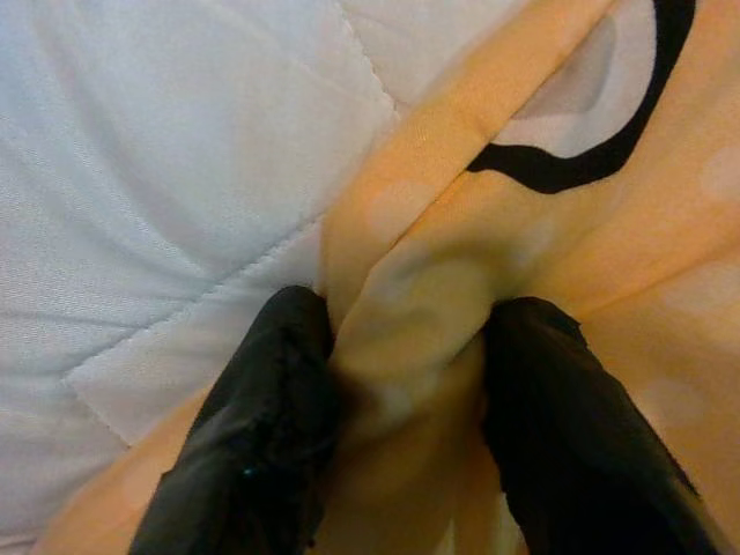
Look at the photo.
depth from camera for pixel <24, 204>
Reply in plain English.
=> Measured from the camera, pixel <24, 204> is 3.4 in away.
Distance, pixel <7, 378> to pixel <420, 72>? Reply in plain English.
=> The distance separating pixel <7, 378> and pixel <420, 72> is roughly 4.0 in.
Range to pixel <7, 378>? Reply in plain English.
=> In camera coordinates, pixel <7, 378> has a depth of 3.7 in.
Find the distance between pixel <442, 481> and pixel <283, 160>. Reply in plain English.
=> The straight-line distance between pixel <442, 481> and pixel <283, 160> is 2.5 in.
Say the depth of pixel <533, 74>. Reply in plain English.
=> Pixel <533, 74> lies at roughly 3.0 in from the camera.
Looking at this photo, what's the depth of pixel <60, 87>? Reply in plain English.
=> The depth of pixel <60, 87> is 3.2 in.
